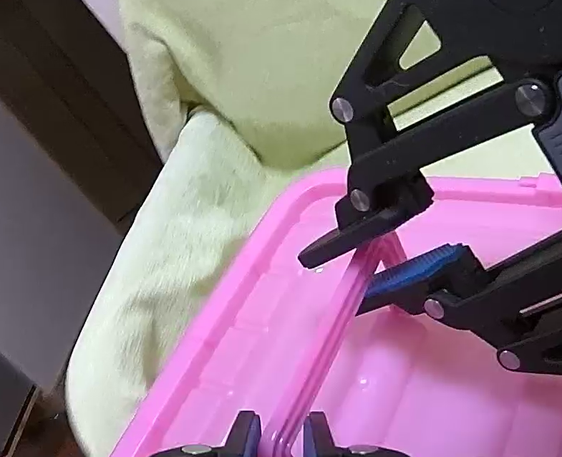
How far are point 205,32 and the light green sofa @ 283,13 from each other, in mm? Just about 120 mm.
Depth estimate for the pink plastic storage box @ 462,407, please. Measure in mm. Approximately 161 mm.
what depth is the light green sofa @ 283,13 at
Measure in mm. About 722 mm from the camera.
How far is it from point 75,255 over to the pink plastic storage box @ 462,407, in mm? Estimated: 2248 mm.
